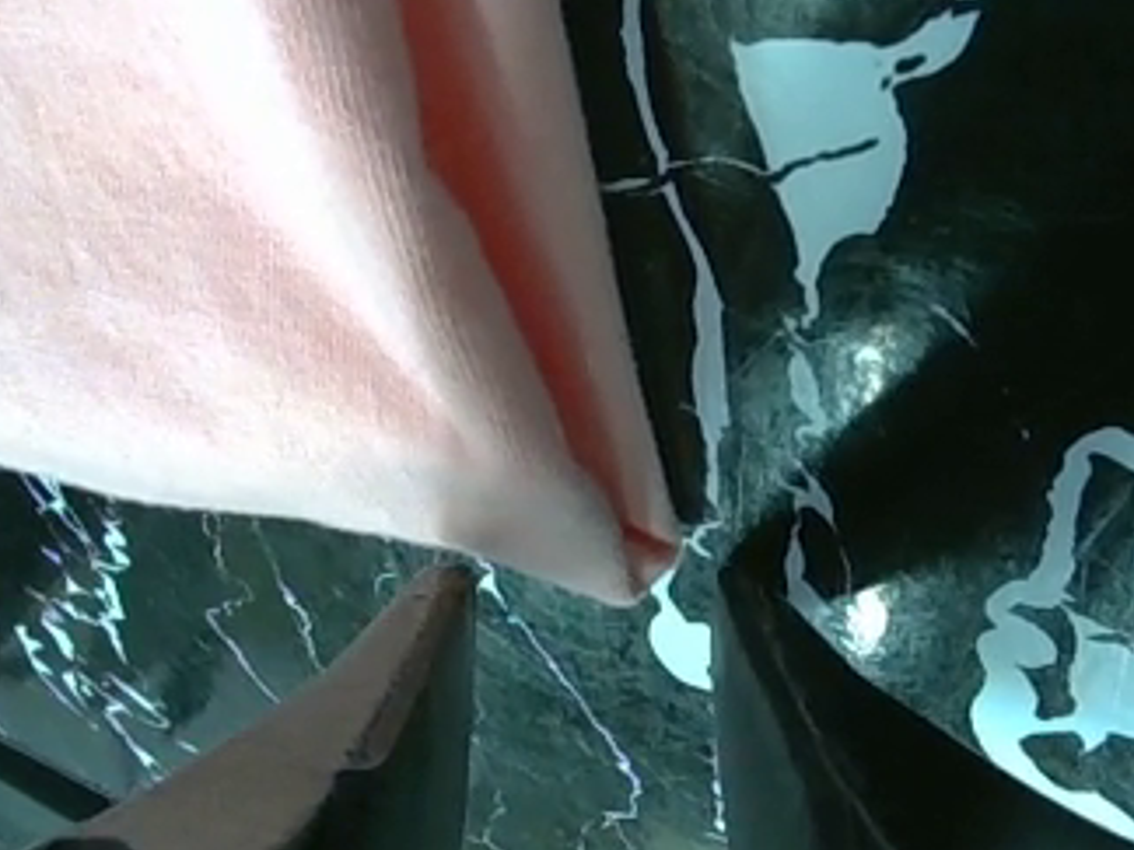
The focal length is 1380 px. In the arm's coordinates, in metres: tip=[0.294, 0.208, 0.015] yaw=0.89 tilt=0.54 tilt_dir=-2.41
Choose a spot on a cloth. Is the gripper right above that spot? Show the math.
Cloth: pixel (19, 54)
Going straight down, the gripper lands at: (589, 595)
Offset right in the picture ≈ -0.050 m
Offset up in the picture ≈ 0.057 m
Picture right, in the arm's axes = (cos(yaw), sin(yaw)) = (cos(0.89), sin(0.89)) = (0.629, 0.777)
Picture up, in the arm's axes = (-sin(yaw), cos(yaw)) = (-0.777, 0.629)
Move = offset right × picture right + offset up × picture up = -0.050 × (0.629, 0.777) + 0.057 × (-0.777, 0.629) = (-0.076, -0.003) m
Goal = tip + move = (0.294, 0.208) + (-0.076, -0.003) = (0.218, 0.205) m
Distance to move = √((-0.076)² + (-0.003)²) = 0.076 m
Lined up (within 0.02 m)? 0.076 ≥ 0.02, so no
